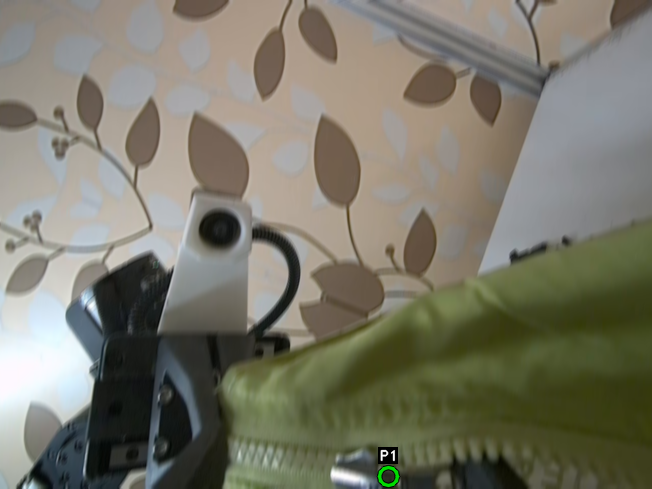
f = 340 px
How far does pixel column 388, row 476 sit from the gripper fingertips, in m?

0.017 metres

